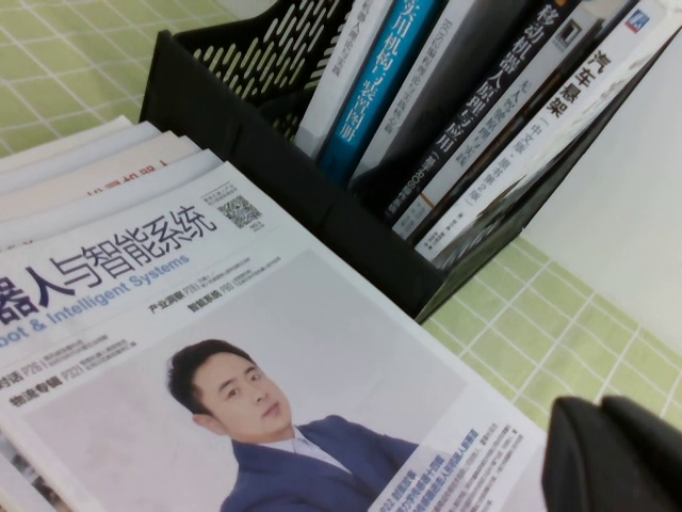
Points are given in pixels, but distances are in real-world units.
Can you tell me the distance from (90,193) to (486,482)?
26.9 cm

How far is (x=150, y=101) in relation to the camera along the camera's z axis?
17.34 inches

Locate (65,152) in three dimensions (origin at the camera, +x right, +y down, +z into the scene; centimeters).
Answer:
(-16.7, -7.0, 40.6)

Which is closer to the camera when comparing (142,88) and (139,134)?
(139,134)

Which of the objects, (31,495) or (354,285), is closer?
(31,495)

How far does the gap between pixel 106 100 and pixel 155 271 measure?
0.691ft

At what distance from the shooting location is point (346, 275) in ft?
1.252

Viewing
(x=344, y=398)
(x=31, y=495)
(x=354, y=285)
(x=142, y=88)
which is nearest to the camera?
(x=31, y=495)

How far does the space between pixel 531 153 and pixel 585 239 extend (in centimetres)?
27.7

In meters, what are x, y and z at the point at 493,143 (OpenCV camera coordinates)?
(0.085, -0.064, 0.341)

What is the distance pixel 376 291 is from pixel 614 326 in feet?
0.903

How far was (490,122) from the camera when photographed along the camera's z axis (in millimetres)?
343

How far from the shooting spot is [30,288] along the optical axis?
1.034 ft

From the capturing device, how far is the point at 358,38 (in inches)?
15.00

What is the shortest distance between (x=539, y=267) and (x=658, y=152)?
13.2 centimetres

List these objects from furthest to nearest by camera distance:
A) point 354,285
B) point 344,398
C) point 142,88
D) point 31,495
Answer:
1. point 142,88
2. point 354,285
3. point 344,398
4. point 31,495

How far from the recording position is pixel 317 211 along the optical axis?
39.2 centimetres

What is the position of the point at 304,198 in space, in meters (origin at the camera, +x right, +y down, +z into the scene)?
(-0.017, -0.040, 0.393)

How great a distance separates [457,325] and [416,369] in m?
0.134

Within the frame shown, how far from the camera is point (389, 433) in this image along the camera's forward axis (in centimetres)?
32.2

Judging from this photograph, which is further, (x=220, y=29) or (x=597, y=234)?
(x=597, y=234)

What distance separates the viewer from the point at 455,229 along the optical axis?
359 millimetres

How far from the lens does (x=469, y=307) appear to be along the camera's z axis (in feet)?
1.639
